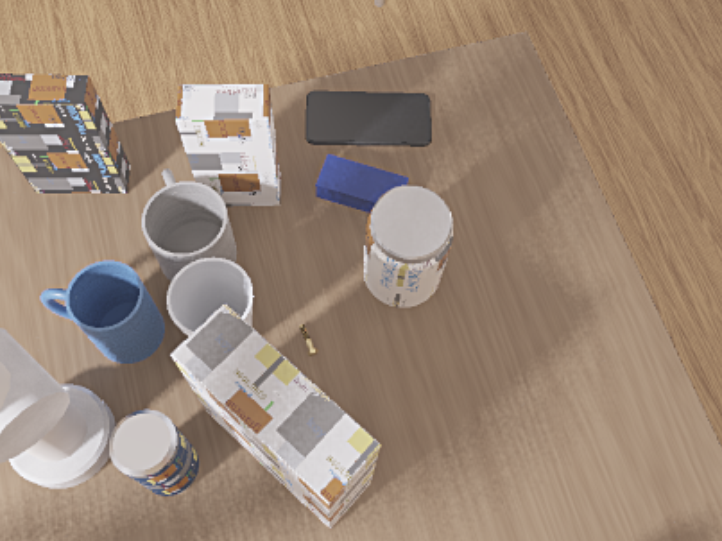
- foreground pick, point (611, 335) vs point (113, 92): Point (611, 335).
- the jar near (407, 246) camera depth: 769 mm.
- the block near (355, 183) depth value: 908 mm.
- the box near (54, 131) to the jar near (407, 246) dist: 351 mm.
